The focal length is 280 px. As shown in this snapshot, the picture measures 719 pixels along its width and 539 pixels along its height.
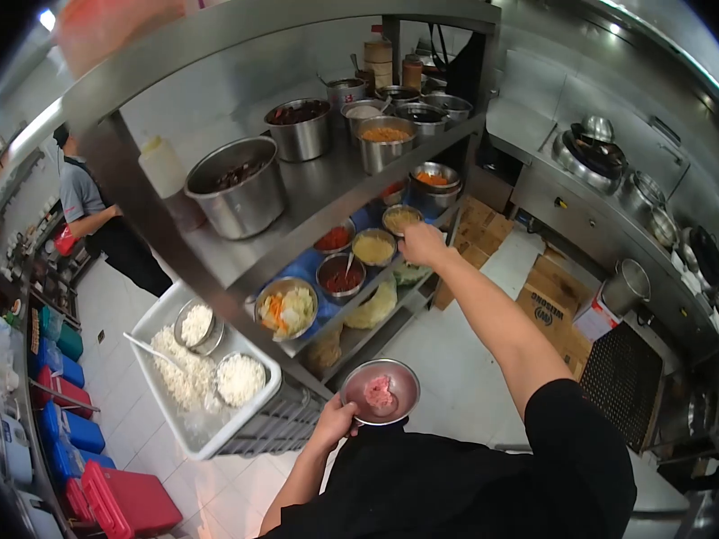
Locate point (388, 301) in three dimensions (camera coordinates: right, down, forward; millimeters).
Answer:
(104, 114, 967)

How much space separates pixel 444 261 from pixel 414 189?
42.2cm

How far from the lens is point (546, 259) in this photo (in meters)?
1.640

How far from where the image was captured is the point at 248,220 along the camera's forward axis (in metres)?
0.456

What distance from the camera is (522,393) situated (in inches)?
10.81

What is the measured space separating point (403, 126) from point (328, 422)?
1.879ft

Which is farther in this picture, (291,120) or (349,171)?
(349,171)

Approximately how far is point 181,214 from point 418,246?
481mm

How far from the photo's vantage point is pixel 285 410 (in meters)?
0.717

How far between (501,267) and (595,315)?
701 millimetres

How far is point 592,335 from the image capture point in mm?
1187

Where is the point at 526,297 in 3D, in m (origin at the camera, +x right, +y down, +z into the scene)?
(1.026, 0.161, 1.474)

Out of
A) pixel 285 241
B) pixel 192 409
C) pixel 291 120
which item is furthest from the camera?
pixel 192 409

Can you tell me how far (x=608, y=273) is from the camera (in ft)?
3.511

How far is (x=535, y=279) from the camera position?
151.2 centimetres

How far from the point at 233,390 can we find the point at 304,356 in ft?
0.949

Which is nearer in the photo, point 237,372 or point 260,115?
point 260,115

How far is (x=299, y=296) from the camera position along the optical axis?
2.277 ft

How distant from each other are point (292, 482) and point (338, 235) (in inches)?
23.84

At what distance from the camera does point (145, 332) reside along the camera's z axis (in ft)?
2.152

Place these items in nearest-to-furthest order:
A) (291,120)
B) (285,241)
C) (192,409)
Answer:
(285,241)
(291,120)
(192,409)

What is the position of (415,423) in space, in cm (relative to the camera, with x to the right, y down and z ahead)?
(24.9, 69.7, 110.1)
